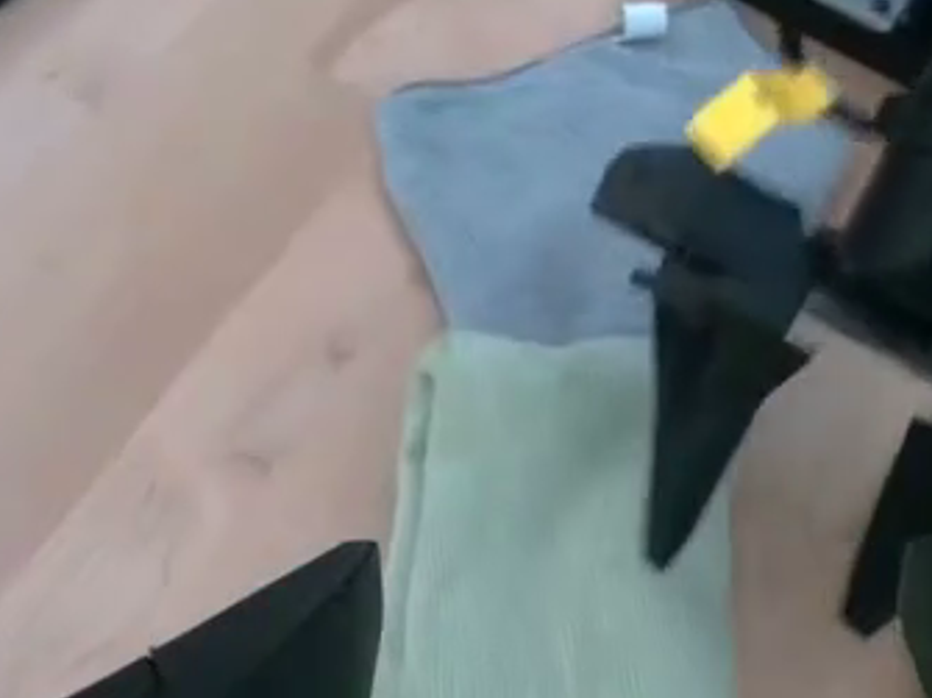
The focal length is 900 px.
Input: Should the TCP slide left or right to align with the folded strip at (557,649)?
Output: Left.
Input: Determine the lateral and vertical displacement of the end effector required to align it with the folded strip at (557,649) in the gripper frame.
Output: Left by 0.5 in, down by 3.9 in.
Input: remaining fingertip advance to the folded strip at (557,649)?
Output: Around 5.4 in.
